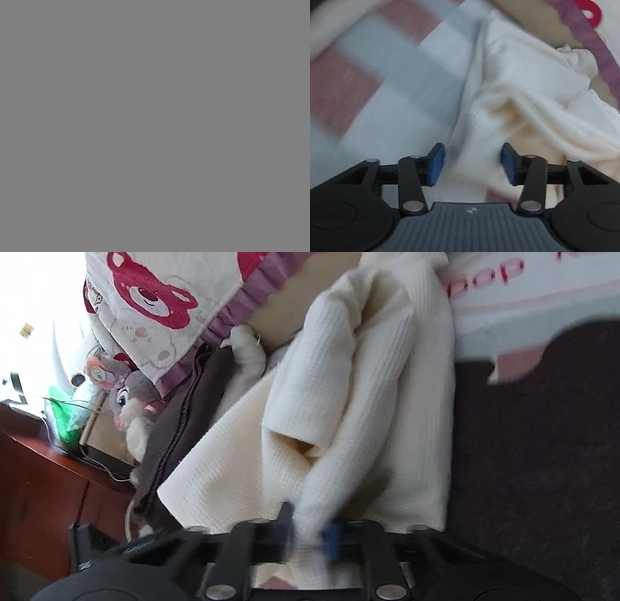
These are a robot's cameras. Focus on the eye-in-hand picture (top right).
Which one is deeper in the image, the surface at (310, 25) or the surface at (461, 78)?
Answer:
surface at (461, 78)
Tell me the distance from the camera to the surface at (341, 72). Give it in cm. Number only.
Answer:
14.4
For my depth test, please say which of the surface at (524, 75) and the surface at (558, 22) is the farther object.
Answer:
surface at (558, 22)
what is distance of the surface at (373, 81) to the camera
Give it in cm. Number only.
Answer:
16.0
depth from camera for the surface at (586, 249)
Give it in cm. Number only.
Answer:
4.2
